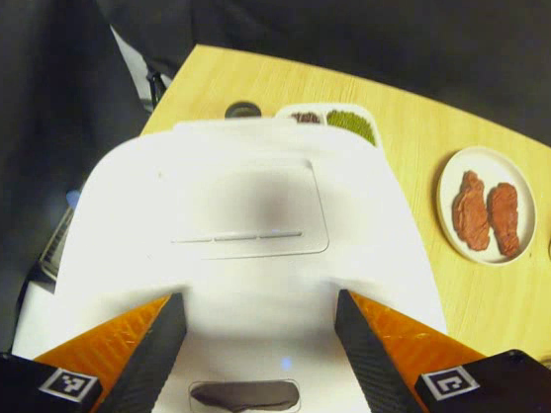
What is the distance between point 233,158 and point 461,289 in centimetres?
39.7

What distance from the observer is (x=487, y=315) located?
0.390m

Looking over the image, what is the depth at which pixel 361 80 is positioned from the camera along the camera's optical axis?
505 mm

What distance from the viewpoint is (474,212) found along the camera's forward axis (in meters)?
0.409

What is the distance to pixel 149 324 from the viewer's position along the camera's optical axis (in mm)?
122

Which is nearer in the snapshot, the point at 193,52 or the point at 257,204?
the point at 257,204

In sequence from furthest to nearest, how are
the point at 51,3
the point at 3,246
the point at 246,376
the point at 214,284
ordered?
1. the point at 3,246
2. the point at 51,3
3. the point at 214,284
4. the point at 246,376

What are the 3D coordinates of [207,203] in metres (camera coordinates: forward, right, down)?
(0.218, -0.048, -0.002)

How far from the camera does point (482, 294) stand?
0.399m

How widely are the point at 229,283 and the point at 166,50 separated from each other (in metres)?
0.754

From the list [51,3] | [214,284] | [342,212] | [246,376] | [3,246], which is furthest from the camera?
[3,246]

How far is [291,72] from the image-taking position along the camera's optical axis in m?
0.495

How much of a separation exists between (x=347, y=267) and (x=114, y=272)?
0.148 m

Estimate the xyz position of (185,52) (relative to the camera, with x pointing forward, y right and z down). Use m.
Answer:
(0.682, -0.224, -0.436)

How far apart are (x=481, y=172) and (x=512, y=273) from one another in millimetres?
203

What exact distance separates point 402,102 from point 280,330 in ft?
1.599

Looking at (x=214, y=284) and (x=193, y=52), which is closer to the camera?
(x=214, y=284)

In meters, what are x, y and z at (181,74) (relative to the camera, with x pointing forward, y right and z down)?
(0.476, -0.158, -0.253)

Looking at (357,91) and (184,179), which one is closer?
(184,179)

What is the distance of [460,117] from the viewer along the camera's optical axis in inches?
19.83

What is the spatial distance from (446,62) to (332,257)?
449mm

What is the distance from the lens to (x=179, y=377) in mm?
154

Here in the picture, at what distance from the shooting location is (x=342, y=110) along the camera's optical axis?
1.535 ft
